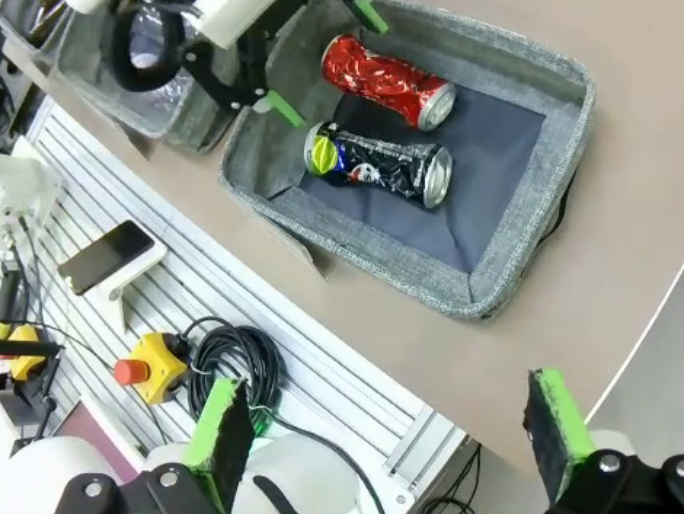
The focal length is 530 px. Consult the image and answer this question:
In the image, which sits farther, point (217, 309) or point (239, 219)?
point (217, 309)

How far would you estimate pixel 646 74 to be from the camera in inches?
16.16

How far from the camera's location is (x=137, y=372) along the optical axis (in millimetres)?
683

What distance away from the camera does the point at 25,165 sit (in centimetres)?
91.7

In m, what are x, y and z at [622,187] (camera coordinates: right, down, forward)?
(0.246, -0.060, 0.414)

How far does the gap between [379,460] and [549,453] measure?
21.43 inches

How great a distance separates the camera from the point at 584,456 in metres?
0.095

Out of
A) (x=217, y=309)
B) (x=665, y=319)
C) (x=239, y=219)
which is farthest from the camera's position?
(x=665, y=319)

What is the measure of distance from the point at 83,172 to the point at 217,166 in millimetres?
464

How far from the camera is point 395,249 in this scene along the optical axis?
487 mm

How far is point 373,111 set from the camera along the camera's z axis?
0.511m

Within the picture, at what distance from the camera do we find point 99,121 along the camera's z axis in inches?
27.49

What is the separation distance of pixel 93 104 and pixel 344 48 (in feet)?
1.084

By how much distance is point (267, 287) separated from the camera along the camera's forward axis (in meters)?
0.705

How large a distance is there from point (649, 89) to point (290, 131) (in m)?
0.352

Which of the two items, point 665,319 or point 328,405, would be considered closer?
point 328,405

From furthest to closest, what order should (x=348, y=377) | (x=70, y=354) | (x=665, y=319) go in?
(x=665, y=319)
(x=70, y=354)
(x=348, y=377)

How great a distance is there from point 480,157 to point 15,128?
2503 mm

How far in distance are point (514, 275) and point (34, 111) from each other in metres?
2.592

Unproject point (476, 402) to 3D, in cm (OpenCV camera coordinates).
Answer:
(11.9, 13.2, 44.8)

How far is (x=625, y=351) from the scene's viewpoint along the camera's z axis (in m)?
0.400

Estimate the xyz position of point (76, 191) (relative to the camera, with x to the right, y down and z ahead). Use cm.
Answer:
(-50.2, -11.8, 89.9)

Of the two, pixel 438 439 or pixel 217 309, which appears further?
pixel 217 309
